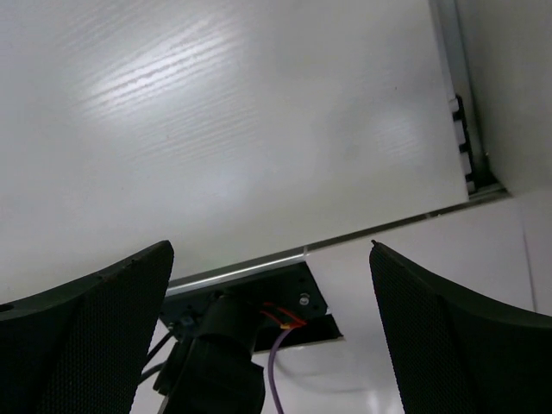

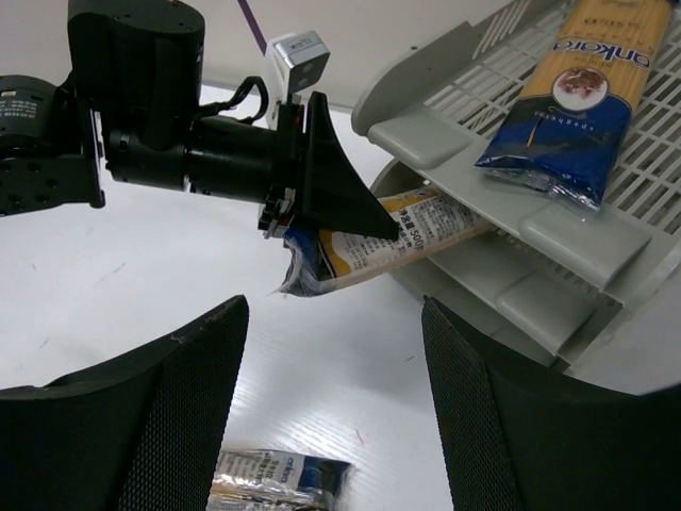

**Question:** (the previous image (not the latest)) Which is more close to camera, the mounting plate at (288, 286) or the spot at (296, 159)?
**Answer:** The spot at (296, 159)

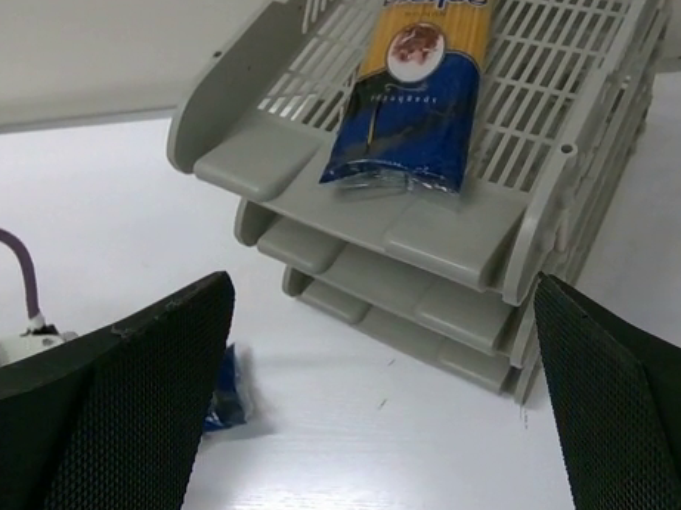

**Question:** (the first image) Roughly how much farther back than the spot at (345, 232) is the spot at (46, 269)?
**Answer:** Approx. 84 millimetres

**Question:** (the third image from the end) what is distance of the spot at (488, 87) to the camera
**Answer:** Approx. 248 millimetres

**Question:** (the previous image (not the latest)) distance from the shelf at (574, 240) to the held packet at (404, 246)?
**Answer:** Approx. 117 millimetres

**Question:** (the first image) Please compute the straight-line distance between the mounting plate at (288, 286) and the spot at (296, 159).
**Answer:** Approx. 141 millimetres

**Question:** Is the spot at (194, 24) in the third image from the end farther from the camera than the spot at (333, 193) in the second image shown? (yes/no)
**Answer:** No

